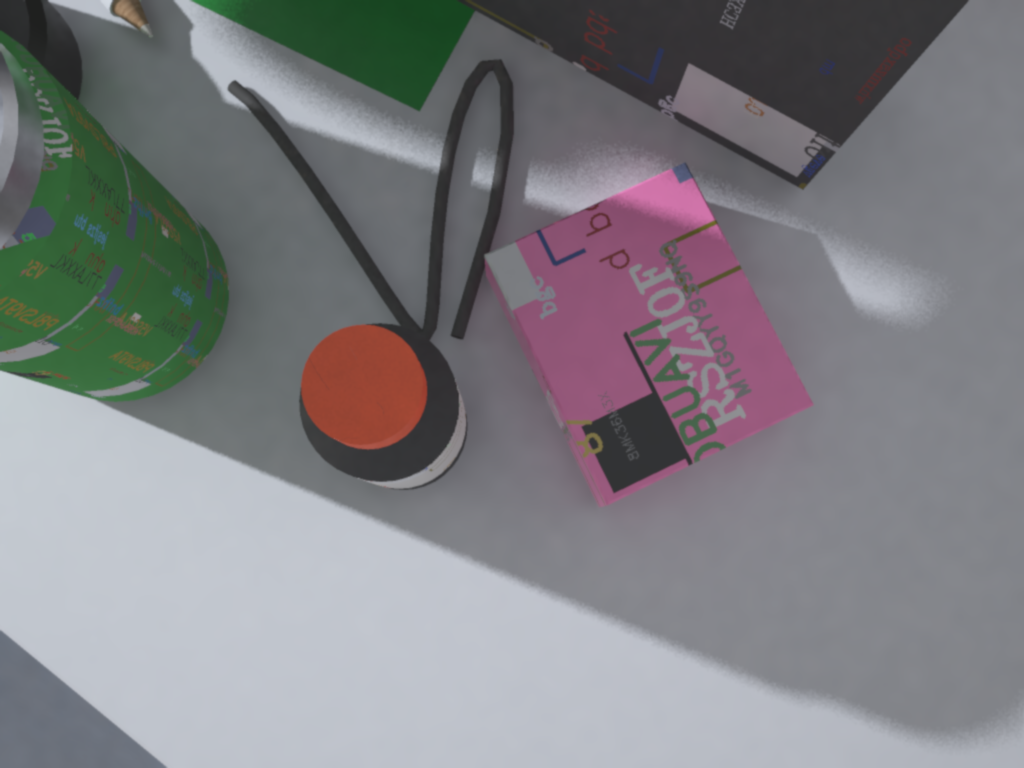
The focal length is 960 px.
the box at pixel column 644, row 334 depth from viewpoint (centimetres): 31
the bottle at pixel column 383, row 406 depth from viewpoint (centimetres): 23
the point at column 58, row 255 depth from viewpoint (centimetres): 22
the point at column 145, row 376 depth from viewpoint (centimetres): 31
the point at column 715, row 297 depth from viewpoint (centimetres): 31
the point at column 581, row 270 depth from viewpoint (centimetres): 31
the point at column 298, row 625 camera depth (centimetres): 32
lens-to-point at column 296, row 546 distance (centimetres): 33
